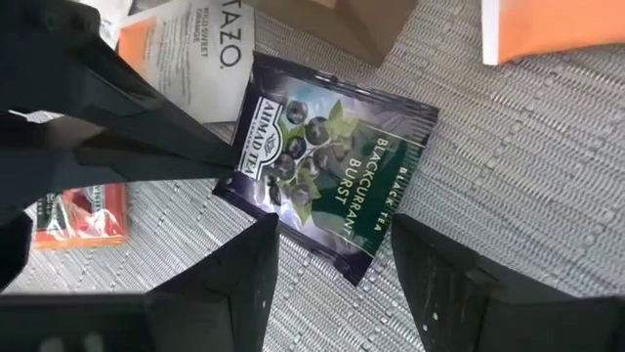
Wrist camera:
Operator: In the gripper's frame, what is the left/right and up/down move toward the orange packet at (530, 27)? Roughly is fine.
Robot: You'd move 5 centimetres right and 6 centimetres up.
